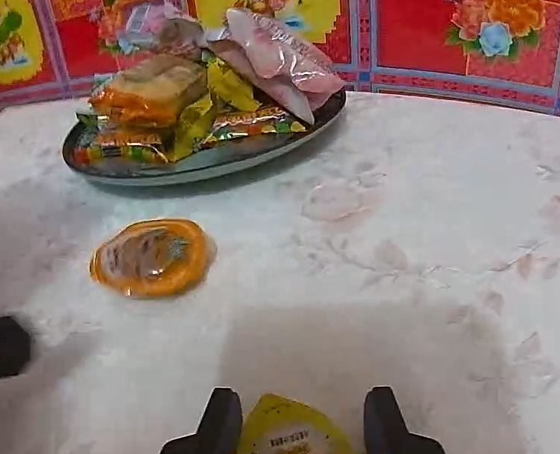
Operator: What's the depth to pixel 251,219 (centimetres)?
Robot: 20.3 centimetres.
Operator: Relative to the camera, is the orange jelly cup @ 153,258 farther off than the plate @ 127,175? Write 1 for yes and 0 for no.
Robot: 0
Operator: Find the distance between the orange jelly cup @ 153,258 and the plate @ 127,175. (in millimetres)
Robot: 77 millimetres.
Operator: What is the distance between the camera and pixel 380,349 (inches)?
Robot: 5.6 inches.
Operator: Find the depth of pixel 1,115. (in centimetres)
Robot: 40.7 centimetres.
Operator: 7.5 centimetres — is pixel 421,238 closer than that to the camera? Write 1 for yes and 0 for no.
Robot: 0
